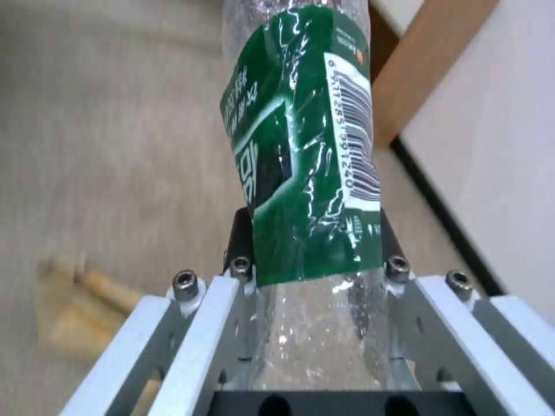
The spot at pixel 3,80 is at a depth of 42.3 cm.
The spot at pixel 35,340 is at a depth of 30.0 cm.
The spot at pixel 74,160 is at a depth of 41.8 cm.
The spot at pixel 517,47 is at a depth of 72.4 cm.
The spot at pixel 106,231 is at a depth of 39.2 cm.
